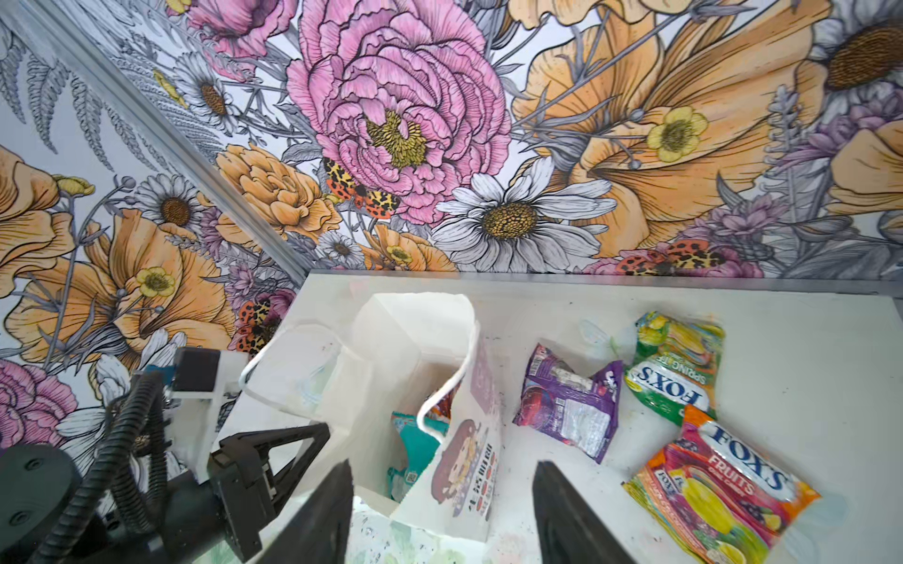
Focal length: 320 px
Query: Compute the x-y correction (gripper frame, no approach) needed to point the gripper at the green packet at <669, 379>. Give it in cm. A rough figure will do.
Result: 31cm to the right / 19cm down
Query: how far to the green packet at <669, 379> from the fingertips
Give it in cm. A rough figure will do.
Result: 45cm
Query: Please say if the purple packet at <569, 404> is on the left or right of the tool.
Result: right
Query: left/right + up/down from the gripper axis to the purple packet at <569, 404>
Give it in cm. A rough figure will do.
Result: 19cm to the right / 25cm down
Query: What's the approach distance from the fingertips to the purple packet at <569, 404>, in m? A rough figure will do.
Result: 0.28m
